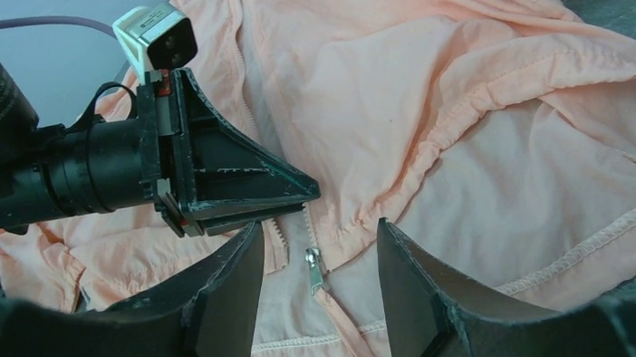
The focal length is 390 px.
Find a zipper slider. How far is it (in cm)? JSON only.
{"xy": [313, 261], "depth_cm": 25.1}
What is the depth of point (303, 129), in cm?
30.8
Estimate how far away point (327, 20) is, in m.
0.335
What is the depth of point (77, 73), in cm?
65.3
